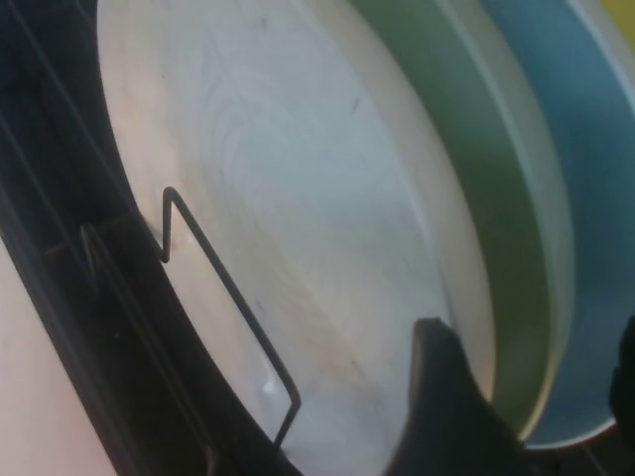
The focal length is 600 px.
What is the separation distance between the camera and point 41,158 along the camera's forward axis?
0.292 meters

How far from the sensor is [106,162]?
29.3cm

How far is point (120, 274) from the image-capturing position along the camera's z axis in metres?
0.271

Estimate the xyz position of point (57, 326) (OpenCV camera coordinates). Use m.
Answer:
(-0.110, 0.036, 0.264)

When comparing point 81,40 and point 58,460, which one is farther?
point 81,40

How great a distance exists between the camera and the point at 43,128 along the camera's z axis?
0.299 meters

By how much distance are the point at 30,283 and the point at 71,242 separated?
2.7 centimetres

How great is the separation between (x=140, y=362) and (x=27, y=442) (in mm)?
56

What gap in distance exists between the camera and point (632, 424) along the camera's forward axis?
0.114 m

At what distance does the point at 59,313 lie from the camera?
0.865ft

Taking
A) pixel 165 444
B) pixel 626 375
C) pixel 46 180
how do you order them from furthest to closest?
pixel 46 180, pixel 165 444, pixel 626 375

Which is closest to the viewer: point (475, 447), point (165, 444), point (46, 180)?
point (475, 447)

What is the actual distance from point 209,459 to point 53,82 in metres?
0.202

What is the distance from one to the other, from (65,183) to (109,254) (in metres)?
0.044

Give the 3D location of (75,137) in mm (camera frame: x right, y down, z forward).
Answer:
(-115, -53, 298)

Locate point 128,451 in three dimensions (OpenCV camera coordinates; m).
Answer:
(-0.072, 0.083, 0.241)

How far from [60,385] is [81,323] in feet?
0.095

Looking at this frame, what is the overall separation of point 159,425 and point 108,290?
0.212ft

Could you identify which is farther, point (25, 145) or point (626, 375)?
point (25, 145)

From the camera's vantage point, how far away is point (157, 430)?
0.797 feet

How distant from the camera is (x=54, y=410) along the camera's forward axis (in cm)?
25.6

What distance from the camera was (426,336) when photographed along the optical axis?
10.4cm

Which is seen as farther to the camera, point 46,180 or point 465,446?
point 46,180
